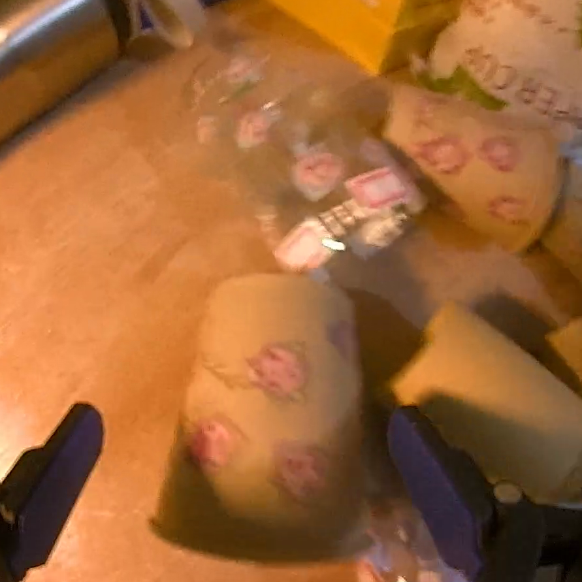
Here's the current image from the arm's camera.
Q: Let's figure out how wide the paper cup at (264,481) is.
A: Somewhere near 5.2 cm.
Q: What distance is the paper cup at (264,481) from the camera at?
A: About 9.4 cm from the camera.
